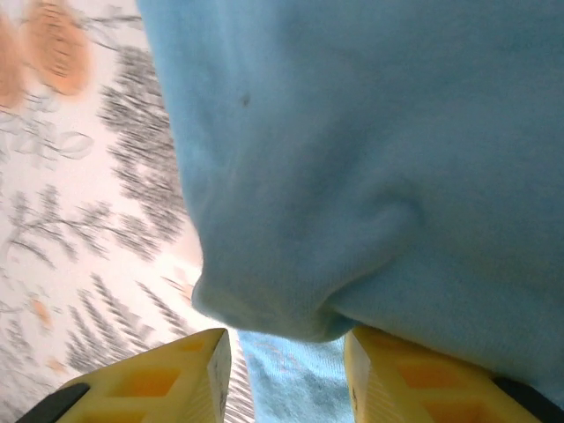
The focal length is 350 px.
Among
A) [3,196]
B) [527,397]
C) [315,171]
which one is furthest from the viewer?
[3,196]

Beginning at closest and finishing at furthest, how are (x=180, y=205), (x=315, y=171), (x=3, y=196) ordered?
(x=315, y=171), (x=180, y=205), (x=3, y=196)

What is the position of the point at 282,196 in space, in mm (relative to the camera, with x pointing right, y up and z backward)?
(-1, 3, -82)

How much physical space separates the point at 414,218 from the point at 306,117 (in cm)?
3.2

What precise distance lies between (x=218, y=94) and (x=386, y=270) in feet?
0.192

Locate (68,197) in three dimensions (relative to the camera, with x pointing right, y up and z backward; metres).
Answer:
(-0.084, 0.005, -0.133)

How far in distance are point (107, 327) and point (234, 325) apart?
85mm

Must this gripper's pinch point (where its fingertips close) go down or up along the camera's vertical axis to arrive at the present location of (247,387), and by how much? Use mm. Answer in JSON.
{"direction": "down", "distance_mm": 28}

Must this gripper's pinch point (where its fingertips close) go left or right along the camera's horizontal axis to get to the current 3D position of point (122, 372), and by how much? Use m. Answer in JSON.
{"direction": "left", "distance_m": 0.033}

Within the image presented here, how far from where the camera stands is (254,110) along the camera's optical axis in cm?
8.1

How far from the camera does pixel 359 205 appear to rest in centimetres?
7.7

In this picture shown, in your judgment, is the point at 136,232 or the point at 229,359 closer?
the point at 229,359

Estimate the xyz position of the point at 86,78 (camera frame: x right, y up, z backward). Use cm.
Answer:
(-6.1, 4.1, -10.5)

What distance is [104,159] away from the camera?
114mm

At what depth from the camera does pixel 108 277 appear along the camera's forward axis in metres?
0.140

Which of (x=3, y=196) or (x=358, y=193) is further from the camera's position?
(x=3, y=196)

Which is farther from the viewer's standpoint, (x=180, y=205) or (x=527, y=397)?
(x=180, y=205)

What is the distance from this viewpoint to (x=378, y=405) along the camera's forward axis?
0.066 meters

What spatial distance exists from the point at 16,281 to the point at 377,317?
202 mm

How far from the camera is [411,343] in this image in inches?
3.02

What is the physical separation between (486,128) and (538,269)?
0.091 ft

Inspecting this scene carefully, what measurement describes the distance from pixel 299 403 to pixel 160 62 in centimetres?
11.6

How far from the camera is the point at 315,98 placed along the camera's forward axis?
7.3 centimetres

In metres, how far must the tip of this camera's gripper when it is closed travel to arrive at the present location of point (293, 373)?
0.030

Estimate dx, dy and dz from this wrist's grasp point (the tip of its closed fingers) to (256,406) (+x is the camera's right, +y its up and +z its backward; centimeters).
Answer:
(-1.2, -3.6, -3.1)

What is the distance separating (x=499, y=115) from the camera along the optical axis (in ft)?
0.197

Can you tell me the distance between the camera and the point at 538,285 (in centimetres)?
6.4
